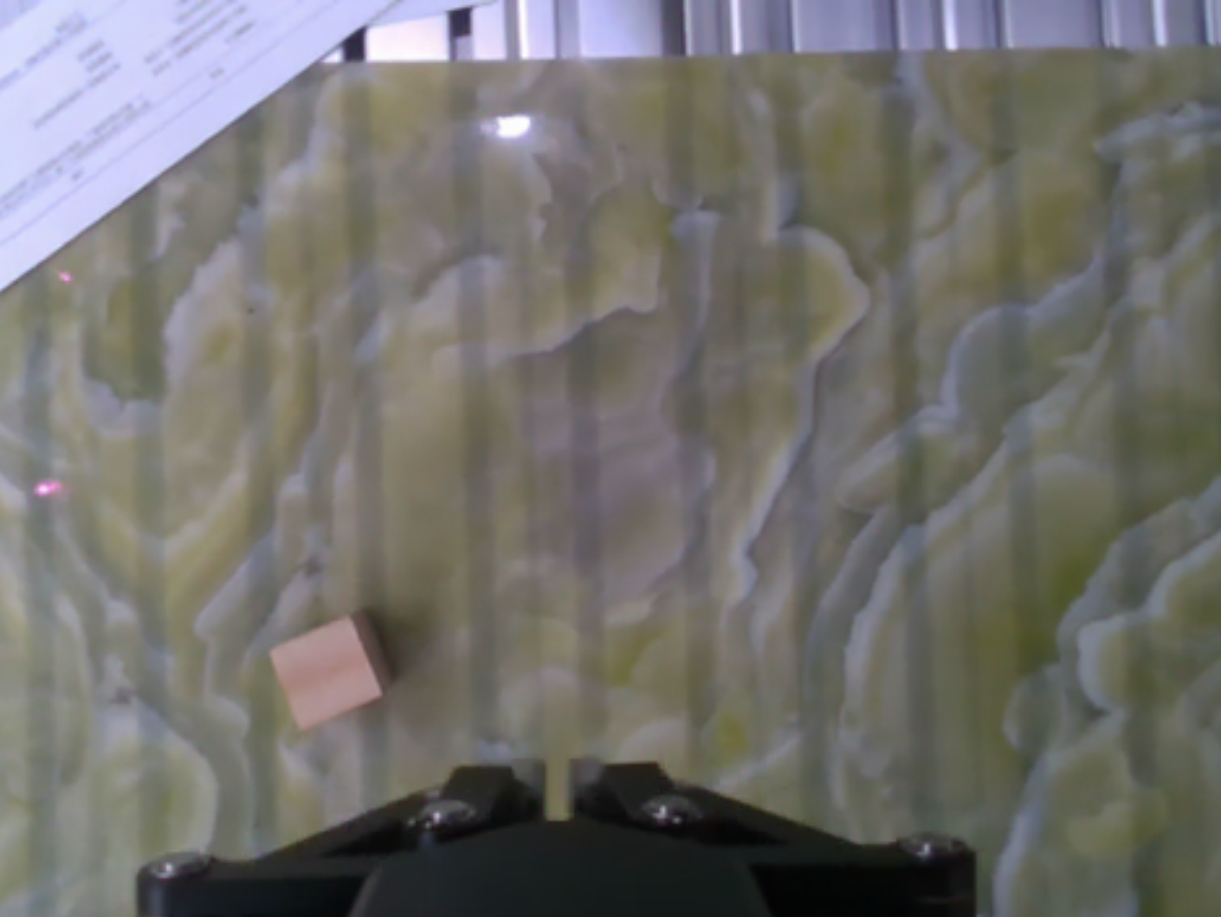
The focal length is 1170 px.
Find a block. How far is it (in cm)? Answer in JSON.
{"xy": [328, 663], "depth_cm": 40.0}
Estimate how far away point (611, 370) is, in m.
0.434
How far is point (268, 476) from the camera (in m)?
0.431
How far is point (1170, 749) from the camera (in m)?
0.430
